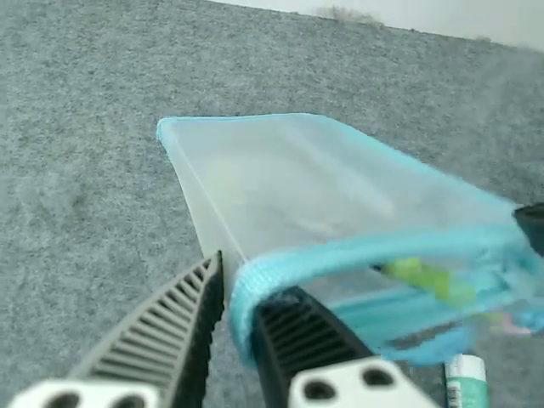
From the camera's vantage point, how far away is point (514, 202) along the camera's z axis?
0.903ft

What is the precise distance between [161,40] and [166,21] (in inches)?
1.02

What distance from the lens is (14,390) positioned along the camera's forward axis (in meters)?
0.176

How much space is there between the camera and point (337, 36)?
0.355m

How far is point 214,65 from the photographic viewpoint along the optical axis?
12.39 inches

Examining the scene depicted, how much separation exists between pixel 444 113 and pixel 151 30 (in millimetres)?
255

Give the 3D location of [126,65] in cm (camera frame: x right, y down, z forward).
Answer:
(-11.3, -10.9, 30.1)

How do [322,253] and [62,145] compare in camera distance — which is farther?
[62,145]

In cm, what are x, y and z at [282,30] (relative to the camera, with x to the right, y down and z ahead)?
(1.1, -15.9, 35.0)

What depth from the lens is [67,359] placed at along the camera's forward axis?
18.6 centimetres

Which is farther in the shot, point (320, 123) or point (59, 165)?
point (320, 123)

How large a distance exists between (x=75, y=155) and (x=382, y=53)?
0.269 m

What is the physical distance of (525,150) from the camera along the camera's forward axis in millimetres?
304

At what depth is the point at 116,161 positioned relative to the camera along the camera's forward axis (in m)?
0.253

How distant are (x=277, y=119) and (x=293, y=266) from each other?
0.195 m

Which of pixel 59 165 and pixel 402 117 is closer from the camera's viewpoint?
pixel 59 165

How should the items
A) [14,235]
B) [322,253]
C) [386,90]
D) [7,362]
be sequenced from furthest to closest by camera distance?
[386,90]
[14,235]
[7,362]
[322,253]

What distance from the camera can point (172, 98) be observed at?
0.949 feet

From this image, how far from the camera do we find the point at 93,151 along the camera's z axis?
0.255m

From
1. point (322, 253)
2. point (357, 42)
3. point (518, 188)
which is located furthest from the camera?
point (357, 42)

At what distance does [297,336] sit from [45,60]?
30.3 cm

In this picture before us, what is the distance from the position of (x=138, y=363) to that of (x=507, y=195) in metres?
0.283

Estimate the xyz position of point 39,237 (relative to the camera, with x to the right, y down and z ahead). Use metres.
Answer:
(-0.131, 0.018, 0.218)
